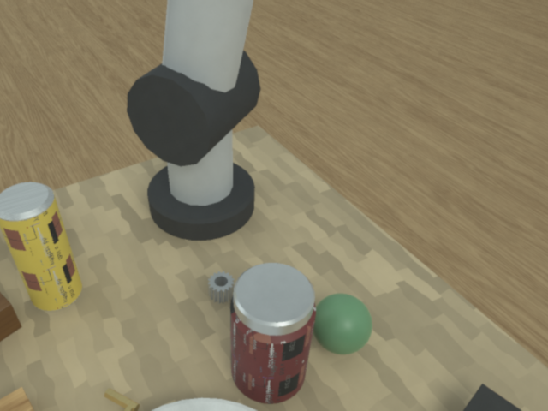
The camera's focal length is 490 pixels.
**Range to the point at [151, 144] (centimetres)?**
Approximately 52.2 cm.

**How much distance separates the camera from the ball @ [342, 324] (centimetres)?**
Close to 44.3 cm.

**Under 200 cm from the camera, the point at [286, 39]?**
no

